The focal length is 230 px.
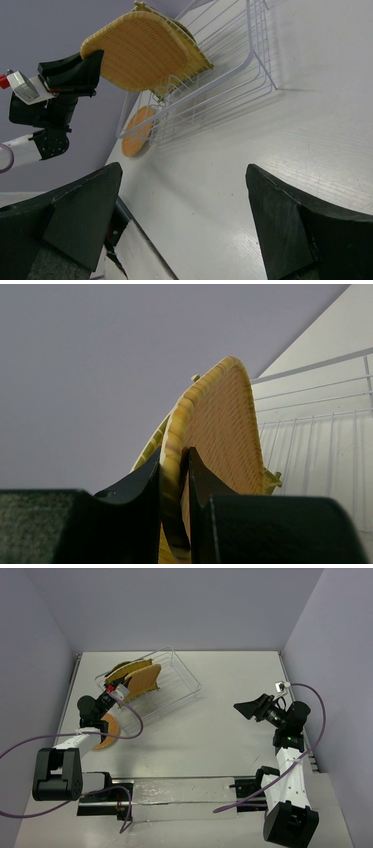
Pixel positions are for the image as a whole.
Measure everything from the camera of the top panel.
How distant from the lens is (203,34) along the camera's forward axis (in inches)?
27.33

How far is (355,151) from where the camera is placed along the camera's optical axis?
278 millimetres

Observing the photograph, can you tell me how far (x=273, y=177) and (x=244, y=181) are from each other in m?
0.28

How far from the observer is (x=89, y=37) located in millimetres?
426

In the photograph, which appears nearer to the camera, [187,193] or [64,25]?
[187,193]

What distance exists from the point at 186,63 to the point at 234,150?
23.7 centimetres

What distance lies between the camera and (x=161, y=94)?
2.096 feet

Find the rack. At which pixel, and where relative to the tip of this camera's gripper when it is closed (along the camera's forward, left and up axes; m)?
[245,64], offset (0.178, -0.083, 0.125)

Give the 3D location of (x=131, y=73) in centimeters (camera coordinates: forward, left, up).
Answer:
(52.1, 13.6, 14.9)

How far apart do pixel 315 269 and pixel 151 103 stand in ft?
2.43

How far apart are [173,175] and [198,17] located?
1.783 ft

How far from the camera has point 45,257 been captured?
7.3 centimetres

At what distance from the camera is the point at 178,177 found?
1.695ft

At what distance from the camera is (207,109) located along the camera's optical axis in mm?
528

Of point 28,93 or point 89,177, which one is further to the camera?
point 28,93

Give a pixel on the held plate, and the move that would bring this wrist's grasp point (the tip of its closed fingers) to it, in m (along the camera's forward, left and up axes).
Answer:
(142, 49), offset (0.325, 0.096, 0.204)

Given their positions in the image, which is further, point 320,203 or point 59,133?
point 59,133

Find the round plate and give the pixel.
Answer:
(138, 131)

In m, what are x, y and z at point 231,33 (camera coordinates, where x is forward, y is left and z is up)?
(0.580, -0.103, 0.269)

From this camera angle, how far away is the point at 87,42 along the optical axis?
42.7 cm
